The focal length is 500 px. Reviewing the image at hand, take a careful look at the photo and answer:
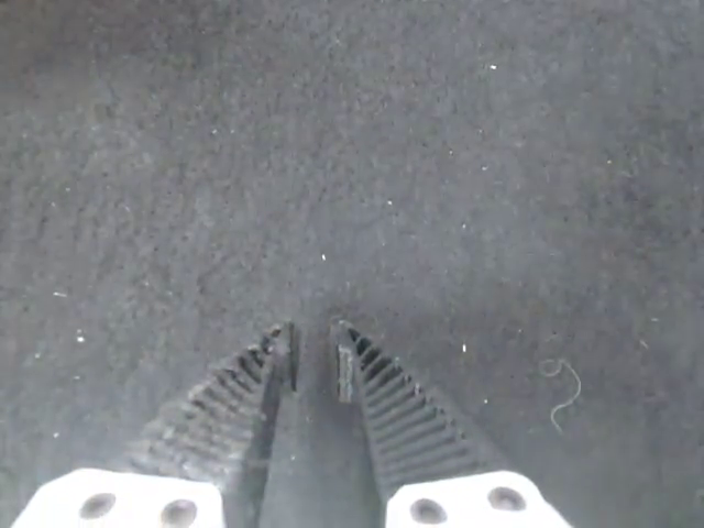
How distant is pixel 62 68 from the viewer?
0.141 meters

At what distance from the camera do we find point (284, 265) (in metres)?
0.138

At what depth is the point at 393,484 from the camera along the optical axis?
0.085 metres

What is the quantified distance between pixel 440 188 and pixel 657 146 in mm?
65

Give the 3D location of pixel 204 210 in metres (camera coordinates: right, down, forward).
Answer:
(-0.040, -0.013, 0.139)

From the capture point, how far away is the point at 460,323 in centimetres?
13.8

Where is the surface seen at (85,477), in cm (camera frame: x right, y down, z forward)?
(-4.2, 3.5, 8.0)

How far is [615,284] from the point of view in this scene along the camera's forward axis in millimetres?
141

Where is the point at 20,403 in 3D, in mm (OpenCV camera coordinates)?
(-85, 38, 131)

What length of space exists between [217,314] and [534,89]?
112 mm

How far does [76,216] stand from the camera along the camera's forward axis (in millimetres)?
137

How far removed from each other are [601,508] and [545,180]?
9.0 centimetres

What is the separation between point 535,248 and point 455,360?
0.128ft

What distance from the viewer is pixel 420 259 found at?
0.459 ft

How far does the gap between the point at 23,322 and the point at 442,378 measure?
113 millimetres

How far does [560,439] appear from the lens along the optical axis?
135mm

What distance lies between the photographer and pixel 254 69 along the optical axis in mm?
144

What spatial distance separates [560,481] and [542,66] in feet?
0.383
